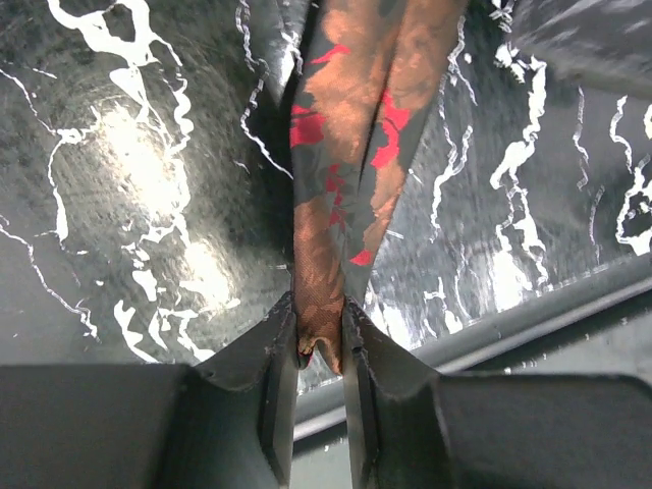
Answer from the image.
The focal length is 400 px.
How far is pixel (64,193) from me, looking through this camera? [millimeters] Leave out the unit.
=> 140
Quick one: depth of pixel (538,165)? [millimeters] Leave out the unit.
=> 170
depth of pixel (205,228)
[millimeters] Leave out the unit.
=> 155
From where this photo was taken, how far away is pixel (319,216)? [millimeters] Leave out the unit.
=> 140
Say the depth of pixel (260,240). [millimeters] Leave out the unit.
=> 162
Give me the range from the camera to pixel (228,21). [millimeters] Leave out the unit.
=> 127
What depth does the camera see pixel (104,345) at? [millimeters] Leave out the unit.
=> 169
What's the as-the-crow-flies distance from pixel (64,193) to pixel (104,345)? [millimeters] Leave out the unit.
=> 68
